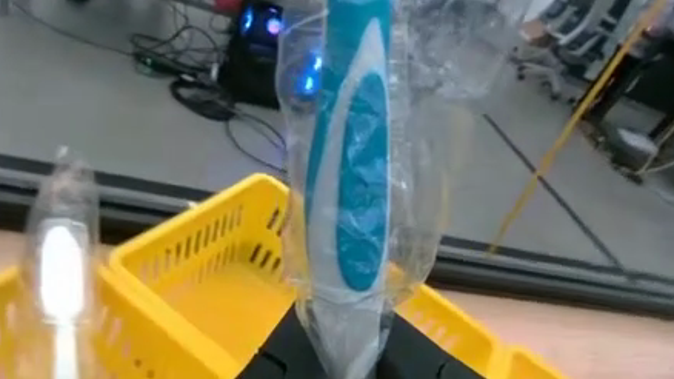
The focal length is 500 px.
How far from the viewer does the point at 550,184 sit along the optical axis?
3.194 meters

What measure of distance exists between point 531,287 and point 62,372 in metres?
0.337

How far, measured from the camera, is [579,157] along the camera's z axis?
3838 millimetres

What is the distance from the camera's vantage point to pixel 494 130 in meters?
3.574

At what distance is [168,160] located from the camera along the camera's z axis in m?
1.796

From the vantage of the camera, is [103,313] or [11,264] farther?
[11,264]

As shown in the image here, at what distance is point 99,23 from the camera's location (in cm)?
244.0

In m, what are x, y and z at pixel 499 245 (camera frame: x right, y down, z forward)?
(0.727, 0.257, 2.302)

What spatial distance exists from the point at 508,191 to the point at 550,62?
2950 mm

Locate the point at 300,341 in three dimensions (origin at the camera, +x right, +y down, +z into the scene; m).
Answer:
(-0.006, 0.024, 0.079)

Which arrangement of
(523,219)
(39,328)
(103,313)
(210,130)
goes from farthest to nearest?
(523,219) → (210,130) → (103,313) → (39,328)

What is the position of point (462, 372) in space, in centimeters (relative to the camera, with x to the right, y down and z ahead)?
(1.8, 2.6, 7.0)

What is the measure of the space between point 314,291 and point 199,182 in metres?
1.765

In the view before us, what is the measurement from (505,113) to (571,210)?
121.6 cm

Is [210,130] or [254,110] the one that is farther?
[254,110]

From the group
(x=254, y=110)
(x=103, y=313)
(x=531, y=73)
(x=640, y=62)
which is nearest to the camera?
(x=103, y=313)

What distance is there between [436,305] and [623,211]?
3540 millimetres

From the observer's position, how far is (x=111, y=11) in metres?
2.597

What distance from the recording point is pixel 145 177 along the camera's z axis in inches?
65.80

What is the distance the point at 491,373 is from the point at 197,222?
0.487ft

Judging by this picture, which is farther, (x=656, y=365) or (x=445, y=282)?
(x=656, y=365)

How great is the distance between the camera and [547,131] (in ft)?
13.243

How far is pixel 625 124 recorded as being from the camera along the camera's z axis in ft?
14.631
